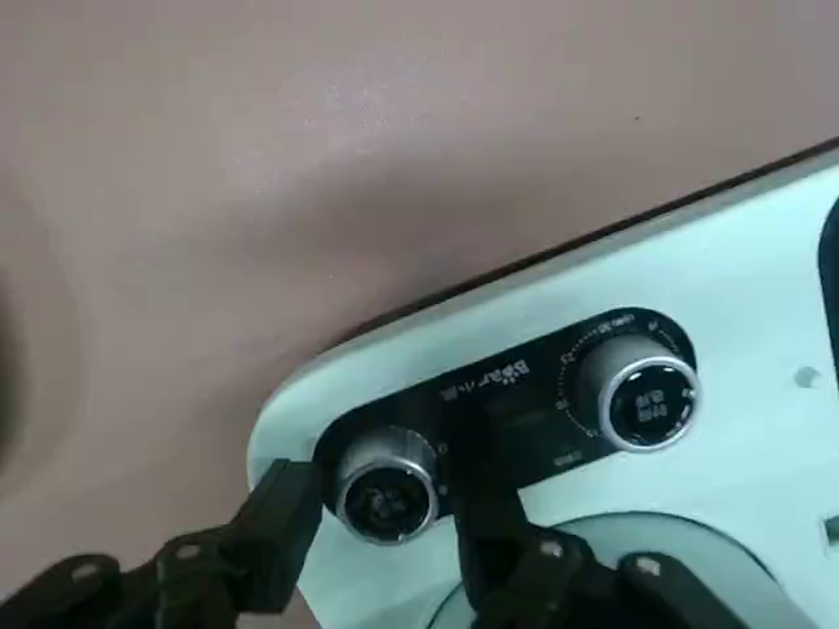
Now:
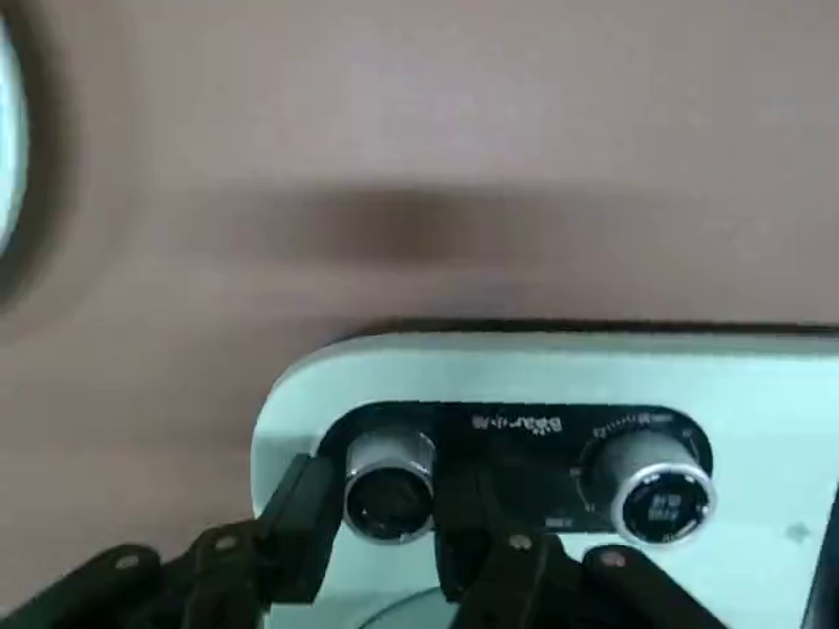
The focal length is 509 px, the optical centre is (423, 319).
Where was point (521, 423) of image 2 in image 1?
[488, 379]
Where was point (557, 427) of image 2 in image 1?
[524, 369]
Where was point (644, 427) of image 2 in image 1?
[608, 336]
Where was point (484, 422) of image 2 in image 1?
[453, 391]
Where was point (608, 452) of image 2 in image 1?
[582, 373]
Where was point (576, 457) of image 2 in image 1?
[557, 390]
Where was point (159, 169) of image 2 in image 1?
[91, 273]
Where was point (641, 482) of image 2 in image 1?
[618, 389]
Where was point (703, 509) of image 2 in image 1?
[690, 393]
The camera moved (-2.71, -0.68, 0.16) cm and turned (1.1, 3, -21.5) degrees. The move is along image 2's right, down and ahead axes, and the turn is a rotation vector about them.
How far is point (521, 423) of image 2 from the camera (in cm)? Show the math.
Match in image 1: (488, 379)
Lens distortion: small
Without the rotation = (488, 379) rotated by (-1.1, -3, 21.5) degrees = (434, 403)
Shift in x = 434 - 521 = -87 px
Pixels from centre = 434 - 423 = 11 px
Depth = (focal length * move right - pixels from centre * move ahead) / shift = (509 * (-2.71) - 11 * 0.16) / (-87) = (-1379.39 - 1.76) / (-87) = -1381.15 / (-87) = 15.9 cm
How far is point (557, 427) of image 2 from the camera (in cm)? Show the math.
Match in image 1: (524, 369)
Lens distortion: small
Without the rotation = (524, 369) rotated by (-1.1, -3, 21.5) degrees = (470, 407)
Shift in x = 470 - 557 = -87 px
Pixels from centre = 470 - 423 = 47 px
Depth = (focal length * move right - pixels from centre * move ahead) / shift = (509 * (-2.71) - 47 * 0.16) / (-87) = (-1379.39 - 7.52) / (-87) = -1386.91 / (-87) = 15.9 cm
